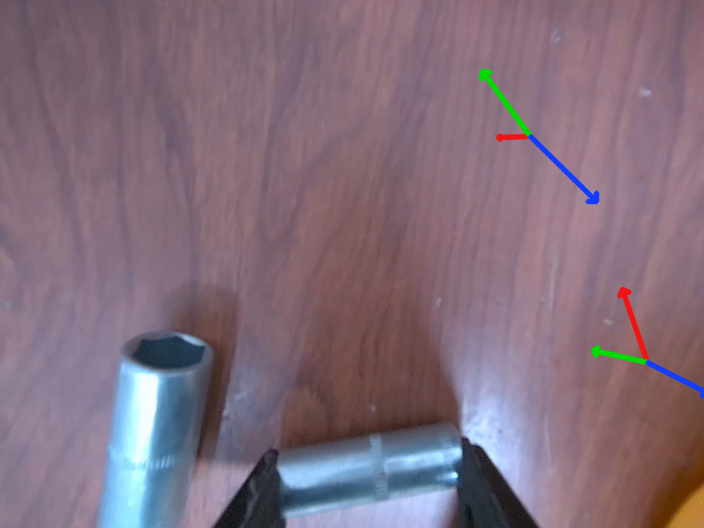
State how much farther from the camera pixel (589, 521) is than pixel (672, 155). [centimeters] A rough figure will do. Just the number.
2
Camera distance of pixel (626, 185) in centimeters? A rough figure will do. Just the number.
9
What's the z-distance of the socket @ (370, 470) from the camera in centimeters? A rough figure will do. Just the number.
9
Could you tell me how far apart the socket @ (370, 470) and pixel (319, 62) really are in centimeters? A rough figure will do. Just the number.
9
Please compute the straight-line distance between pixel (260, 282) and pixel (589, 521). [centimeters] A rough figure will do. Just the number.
12
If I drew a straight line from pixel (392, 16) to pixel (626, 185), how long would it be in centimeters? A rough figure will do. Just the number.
7
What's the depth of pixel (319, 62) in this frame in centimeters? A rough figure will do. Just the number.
8
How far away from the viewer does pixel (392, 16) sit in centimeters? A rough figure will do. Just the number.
8
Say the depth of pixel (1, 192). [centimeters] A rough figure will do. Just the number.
9
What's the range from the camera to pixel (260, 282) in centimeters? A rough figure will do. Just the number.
9
